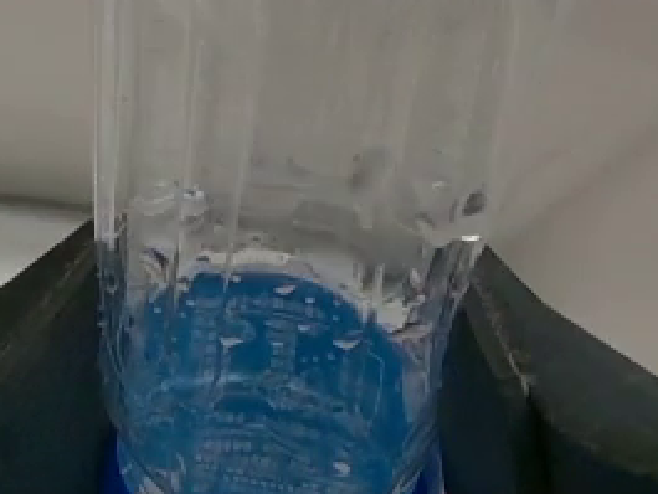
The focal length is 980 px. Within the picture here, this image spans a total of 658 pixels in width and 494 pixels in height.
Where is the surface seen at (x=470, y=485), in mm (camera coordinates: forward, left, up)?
(103, -14, -24)

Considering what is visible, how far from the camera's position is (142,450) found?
0.420 ft

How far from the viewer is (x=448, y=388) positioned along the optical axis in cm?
11.8

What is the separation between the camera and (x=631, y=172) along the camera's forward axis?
34.61 inches

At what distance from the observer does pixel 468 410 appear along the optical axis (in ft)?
0.336

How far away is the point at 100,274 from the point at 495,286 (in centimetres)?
4.9

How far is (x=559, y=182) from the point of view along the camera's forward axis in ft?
2.977

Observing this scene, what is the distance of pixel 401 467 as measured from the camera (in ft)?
0.433

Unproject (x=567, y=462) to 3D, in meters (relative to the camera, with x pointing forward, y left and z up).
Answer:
(0.066, -0.016, -0.014)

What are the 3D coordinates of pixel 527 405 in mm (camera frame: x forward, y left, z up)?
(82, -16, -13)

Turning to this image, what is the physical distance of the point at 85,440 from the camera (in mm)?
118

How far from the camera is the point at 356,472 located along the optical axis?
5.17 inches

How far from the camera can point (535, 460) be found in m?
0.073
